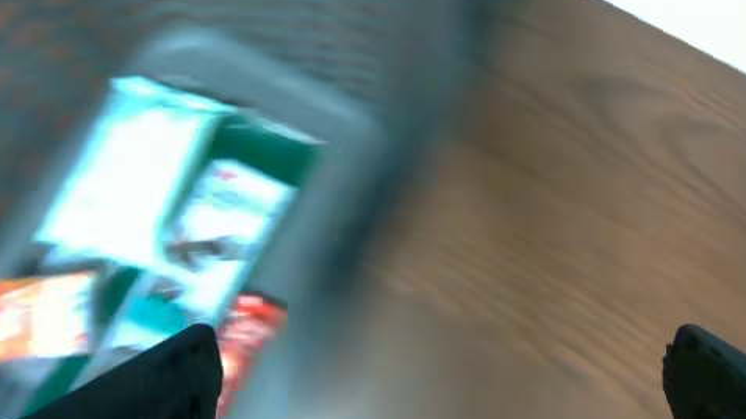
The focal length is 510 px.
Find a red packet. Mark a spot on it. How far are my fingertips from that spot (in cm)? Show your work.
Where the fingertips would meet: at (436, 352), depth: about 9.5 cm
Red packet: at (28, 311), depth: about 34.7 cm
Forward = object depth - fingertip depth = 34.7 - 9.5 = 25.2 cm
Right of the fingertips: about -28.4 cm
Down from the fingertips: about 6.2 cm
Straight-line distance = sqrt(forward^2 + right^2 + down^2) = sqrt(25.2^2 + (-28.4)^2 + 6.2^2) = 38.5 cm
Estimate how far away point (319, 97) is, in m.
0.431
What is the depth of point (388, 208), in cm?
45.0
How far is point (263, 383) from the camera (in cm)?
39.2
